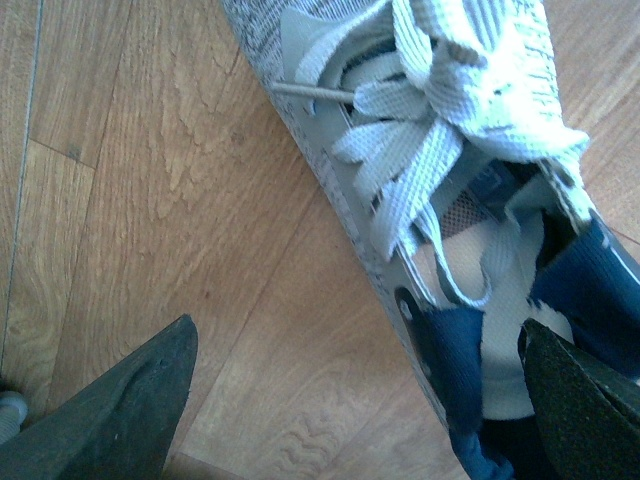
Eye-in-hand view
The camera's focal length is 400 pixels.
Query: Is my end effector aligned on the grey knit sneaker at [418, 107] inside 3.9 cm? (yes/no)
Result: no
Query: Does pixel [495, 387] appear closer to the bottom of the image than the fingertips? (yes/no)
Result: yes
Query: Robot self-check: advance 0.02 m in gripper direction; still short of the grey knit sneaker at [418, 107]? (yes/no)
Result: no
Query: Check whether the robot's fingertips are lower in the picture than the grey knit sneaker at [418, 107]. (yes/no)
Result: yes
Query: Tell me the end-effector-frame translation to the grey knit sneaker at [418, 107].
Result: right by 1.2 cm; up by 5.3 cm; forward by 0.8 cm
